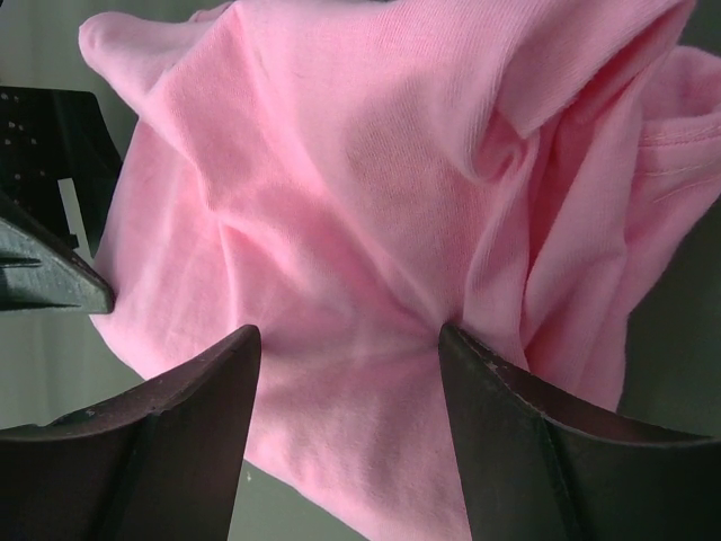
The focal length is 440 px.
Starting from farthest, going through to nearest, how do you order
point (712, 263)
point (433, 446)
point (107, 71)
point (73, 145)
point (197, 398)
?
1. point (73, 145)
2. point (107, 71)
3. point (433, 446)
4. point (712, 263)
5. point (197, 398)

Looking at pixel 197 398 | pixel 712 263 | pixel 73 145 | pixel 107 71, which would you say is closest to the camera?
pixel 197 398

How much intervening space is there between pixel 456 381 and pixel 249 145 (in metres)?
0.10

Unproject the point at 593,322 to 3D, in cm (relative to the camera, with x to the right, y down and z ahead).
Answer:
(6.3, 1.3, 11.8)

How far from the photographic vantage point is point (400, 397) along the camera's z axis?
0.15 meters

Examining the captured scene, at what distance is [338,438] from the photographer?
5.81 inches

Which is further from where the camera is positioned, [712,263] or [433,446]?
[433,446]

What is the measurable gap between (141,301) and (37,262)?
0.05m

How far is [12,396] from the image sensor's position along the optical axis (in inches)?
23.96

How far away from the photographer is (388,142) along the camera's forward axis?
116mm

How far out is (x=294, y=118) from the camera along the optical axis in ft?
0.43

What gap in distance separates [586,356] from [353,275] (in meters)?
0.07

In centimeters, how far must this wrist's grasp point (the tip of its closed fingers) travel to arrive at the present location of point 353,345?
0.5

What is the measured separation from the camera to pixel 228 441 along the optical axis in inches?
4.34

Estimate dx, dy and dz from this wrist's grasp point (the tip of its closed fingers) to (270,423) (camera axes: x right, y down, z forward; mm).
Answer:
(-28, 33, 9)

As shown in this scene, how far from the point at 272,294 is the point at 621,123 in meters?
0.12

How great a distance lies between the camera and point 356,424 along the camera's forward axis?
146mm

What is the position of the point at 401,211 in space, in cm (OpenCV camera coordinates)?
(1.2, -1.8, 12.6)

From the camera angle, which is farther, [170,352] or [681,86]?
[170,352]

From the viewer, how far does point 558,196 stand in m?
0.12

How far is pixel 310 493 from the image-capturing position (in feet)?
0.51

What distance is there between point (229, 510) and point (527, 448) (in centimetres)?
8.0

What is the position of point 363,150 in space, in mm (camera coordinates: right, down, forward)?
(1, -33, 119)

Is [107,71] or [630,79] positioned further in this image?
[107,71]

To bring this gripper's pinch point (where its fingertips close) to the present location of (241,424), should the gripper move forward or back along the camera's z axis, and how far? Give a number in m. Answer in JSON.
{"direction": "back", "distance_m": 0.025}

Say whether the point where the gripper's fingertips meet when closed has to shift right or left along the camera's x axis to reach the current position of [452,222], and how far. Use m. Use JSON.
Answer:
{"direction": "right", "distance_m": 0.029}

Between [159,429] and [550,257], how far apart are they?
0.10m
